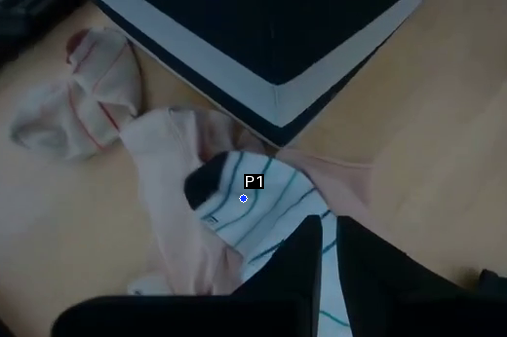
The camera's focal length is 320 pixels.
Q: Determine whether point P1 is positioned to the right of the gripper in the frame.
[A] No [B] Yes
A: [A]
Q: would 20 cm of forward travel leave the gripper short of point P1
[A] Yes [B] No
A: [B]
